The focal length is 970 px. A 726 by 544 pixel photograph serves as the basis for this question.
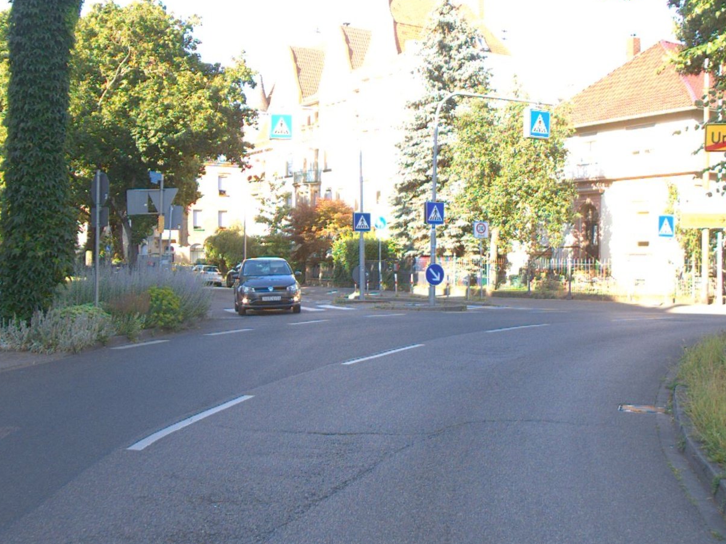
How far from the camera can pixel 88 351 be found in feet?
48.0

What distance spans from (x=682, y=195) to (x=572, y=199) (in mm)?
10486

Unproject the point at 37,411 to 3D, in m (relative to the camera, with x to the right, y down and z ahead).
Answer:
(-2.99, 1.22, 8.84)

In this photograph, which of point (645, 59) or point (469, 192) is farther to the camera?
point (645, 59)

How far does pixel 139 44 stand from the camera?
37.8 metres

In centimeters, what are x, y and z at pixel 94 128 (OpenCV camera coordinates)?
(-986, -503, 3520)

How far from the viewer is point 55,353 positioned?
14.4m

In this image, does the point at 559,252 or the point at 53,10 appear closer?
the point at 53,10

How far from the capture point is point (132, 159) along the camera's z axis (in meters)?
37.7

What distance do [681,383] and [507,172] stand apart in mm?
29544

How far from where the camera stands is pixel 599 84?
47290 millimetres

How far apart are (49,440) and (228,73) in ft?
109

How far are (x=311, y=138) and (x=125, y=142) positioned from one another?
40.1 meters

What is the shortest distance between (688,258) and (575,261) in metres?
8.52

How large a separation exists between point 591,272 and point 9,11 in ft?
104

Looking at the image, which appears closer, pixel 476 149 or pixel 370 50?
pixel 476 149

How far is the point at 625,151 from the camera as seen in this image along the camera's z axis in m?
42.4

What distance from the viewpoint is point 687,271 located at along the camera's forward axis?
36799mm

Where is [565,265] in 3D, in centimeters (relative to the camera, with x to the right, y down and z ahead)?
(940, -30, 4543)

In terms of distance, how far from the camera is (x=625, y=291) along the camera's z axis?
38590 mm

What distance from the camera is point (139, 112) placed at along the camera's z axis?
119ft

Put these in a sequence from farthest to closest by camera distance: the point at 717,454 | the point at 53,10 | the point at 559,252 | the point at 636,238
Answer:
the point at 559,252, the point at 636,238, the point at 53,10, the point at 717,454

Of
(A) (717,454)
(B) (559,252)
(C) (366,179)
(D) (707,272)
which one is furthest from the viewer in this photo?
(C) (366,179)
